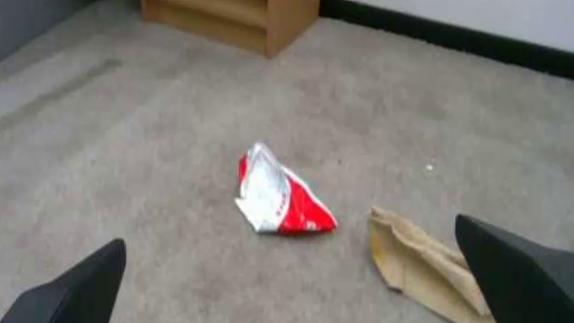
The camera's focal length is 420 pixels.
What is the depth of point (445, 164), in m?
0.72
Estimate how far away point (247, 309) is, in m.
0.49
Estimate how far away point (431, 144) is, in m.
0.77
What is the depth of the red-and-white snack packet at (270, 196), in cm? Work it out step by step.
Physical size ≈ 14.1 cm
Opposite edges: (239, 162), (304, 233)
Apparent size = √((304 − 239)² + (233 − 162)²) = 96 px
Distance = focal length × physical size / apparent size = 420 × 14.1 / 96 = 61.7 cm
